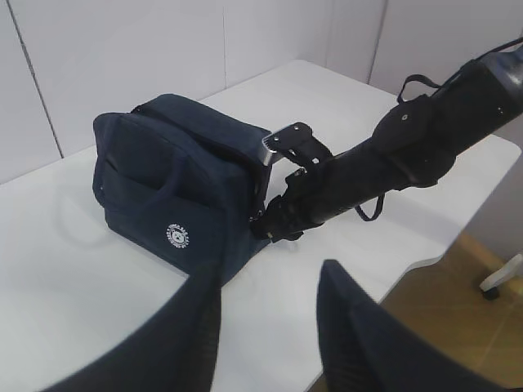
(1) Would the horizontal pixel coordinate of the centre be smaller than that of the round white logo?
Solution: no
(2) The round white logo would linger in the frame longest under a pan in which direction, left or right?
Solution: left
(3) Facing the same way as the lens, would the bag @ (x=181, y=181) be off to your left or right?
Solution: left
